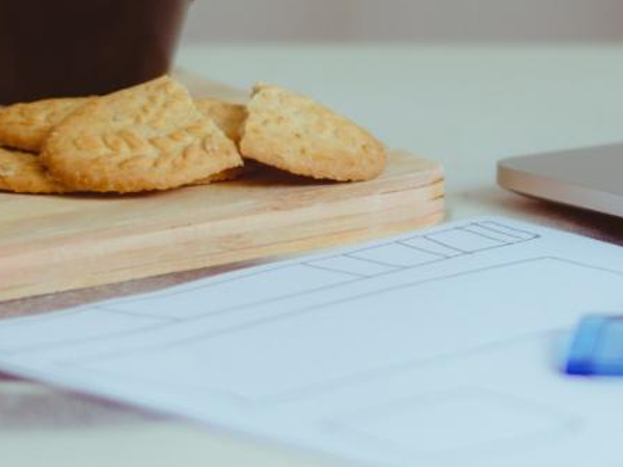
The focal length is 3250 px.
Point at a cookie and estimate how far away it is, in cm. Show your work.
Location: (138, 142)
Edge pixels: (44, 149), (230, 140)
Apparent size = sqrt((230 - 44)^2 + (149 - 140)^2) = 186 px
Actual size ≈ 5.6 cm
Distance = focal length * actual size / apparent size = 3250 * 5.6 / 186 = 97.8 cm
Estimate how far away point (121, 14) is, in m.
1.102
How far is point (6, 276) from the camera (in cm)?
90.3
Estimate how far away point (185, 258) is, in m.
0.937
